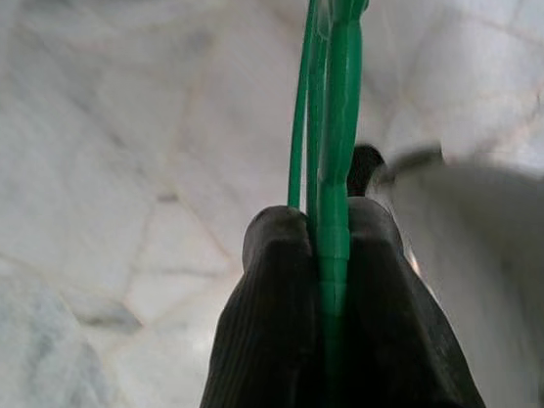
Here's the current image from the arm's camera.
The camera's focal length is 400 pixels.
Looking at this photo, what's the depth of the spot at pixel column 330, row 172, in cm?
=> That's 7.1cm.
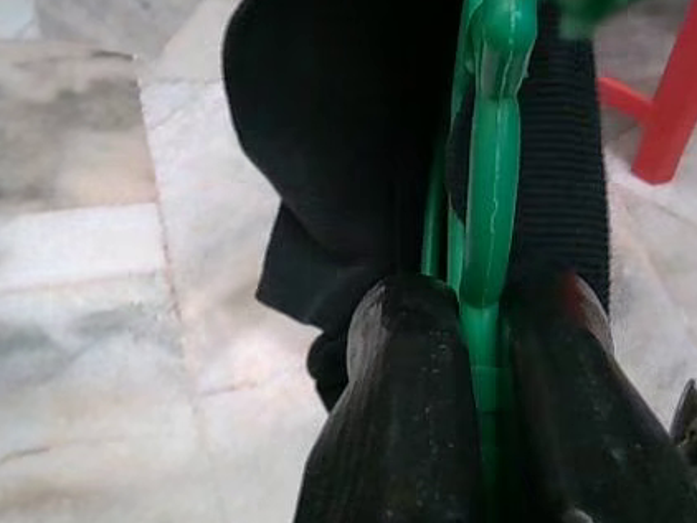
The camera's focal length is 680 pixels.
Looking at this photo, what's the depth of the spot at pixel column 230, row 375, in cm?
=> That's 84.7cm.
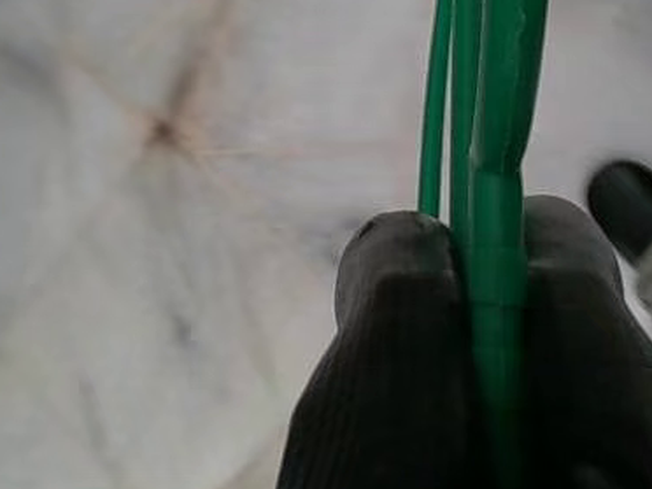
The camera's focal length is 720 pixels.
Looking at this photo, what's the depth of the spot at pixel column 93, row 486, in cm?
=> That's 88.6cm.
